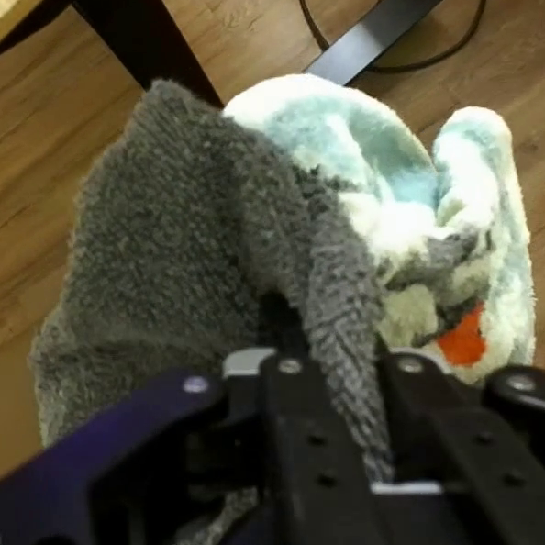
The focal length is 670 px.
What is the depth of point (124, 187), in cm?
15.6
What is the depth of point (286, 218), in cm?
15.0
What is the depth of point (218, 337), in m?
0.15
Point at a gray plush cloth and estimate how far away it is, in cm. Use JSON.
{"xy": [213, 226], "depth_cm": 15.5}
